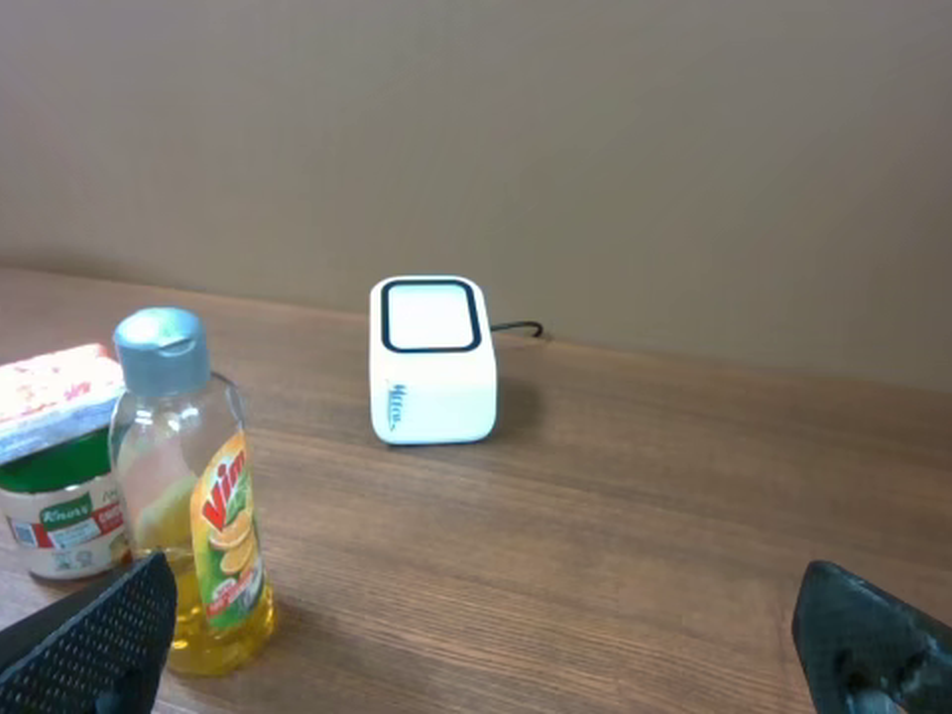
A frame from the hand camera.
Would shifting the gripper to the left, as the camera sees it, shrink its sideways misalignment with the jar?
yes
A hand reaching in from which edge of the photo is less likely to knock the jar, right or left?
right
